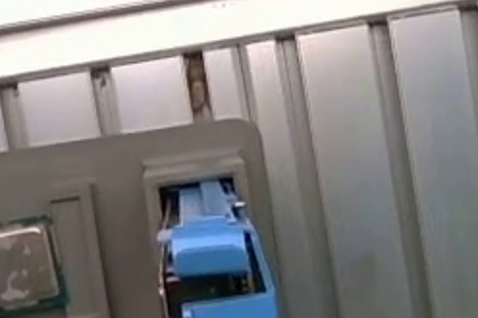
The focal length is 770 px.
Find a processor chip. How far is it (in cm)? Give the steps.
Pixel: (14, 263)
Endpoints: (6, 224), (23, 311)
Size in the image = sqrt((23 - 6)^2 + (311 - 224)^2) = 89 px
True size ≈ 3.6 cm
Depth = focal length * true size / size in the image = 770 * 3.6 / 89 = 31.1 cm
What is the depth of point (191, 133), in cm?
31.9
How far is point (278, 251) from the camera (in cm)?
32.0
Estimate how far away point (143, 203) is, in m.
0.318
